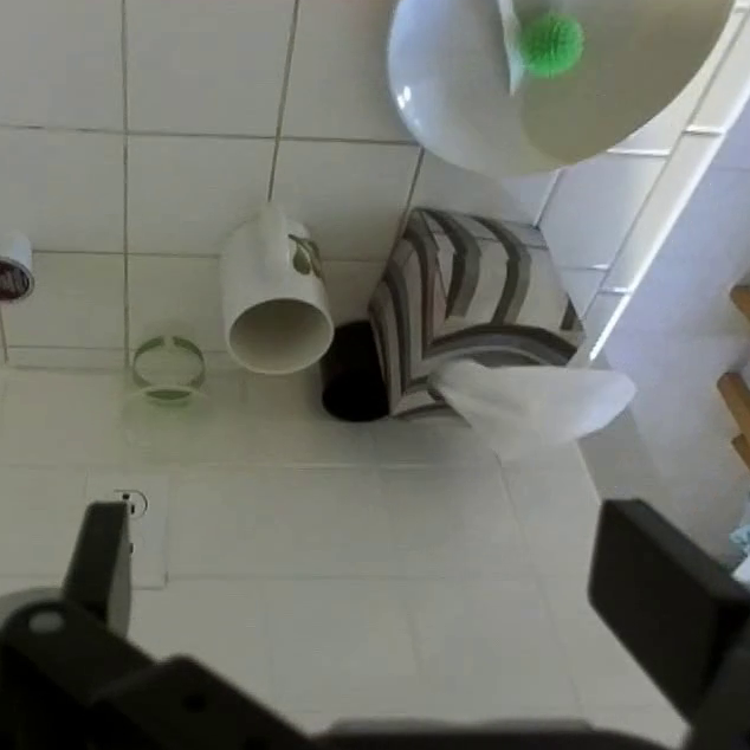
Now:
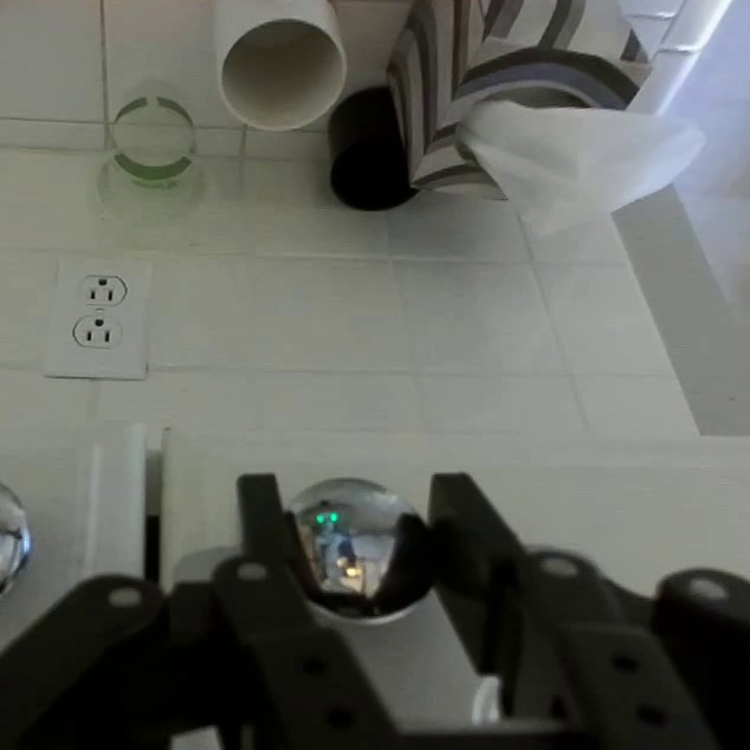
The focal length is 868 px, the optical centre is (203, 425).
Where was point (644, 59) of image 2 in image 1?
[580, 327]
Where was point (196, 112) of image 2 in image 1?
[206, 344]
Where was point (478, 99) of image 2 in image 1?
[444, 359]
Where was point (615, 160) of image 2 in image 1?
[561, 405]
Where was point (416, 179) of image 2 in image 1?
[396, 413]
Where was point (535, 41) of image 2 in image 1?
[488, 319]
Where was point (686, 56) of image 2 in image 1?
[622, 296]
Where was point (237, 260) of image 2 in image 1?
[242, 473]
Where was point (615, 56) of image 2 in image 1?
[556, 326]
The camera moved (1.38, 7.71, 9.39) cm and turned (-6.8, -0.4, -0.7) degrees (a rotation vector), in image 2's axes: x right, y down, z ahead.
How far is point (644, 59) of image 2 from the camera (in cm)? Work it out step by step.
Match in image 1: (580, 327)
Lens distortion: small
Corrected for the turn = (580, 327) rotated by (6.8, 0.4, 0.7) degrees = (597, 225)
Parallax in y = 225 − 59 = 166 px
Pixels from centre = 225 − 425 = -200 px
Depth = (focal length × move down − pixels from centre × move ahead) ÷ parallax = (868 × 7.71 − (-200) × 9.39) ÷ 166 = (6692.28 − (-1878)) ÷ 166 = 8570.28 ÷ 166 = 51.6 cm
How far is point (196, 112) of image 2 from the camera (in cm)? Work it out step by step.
Match in image 1: (206, 344)
Lens distortion: small
Corrected for the turn = (206, 344) rotated by (6.8, 0.4, 0.7) degrees = (214, 238)
Parallax in y = 238 − 112 = 126 px
Pixels from centre = 238 − 425 = -187 px
Depth = (focal length × move down − pixels from centre × move ahead) ÷ parallax = (868 × 7.71 − (-187) × 9.39) ÷ 126 = (6692.28 − (-1755.93)) ÷ 126 = 8448.21 ÷ 126 = 67.0 cm
